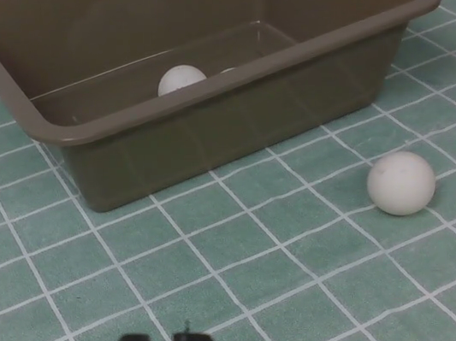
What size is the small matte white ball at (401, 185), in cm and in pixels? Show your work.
Real size ≈ 4.0 cm
Edge pixels: (401, 151), (401, 215)
Size in the image = 215 - 151 = 64 px
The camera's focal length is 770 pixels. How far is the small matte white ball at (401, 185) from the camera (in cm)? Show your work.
Distance = focal length · real size / size in the image = 770 · 4.0 / 64 = 48.1 cm
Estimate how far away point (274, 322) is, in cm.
44.2
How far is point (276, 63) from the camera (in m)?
0.486
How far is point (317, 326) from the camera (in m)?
0.437
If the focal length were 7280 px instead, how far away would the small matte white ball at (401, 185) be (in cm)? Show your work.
Distance = focal length · real size / size in the image = 7280 · 4.0 / 64 = 455.0 cm
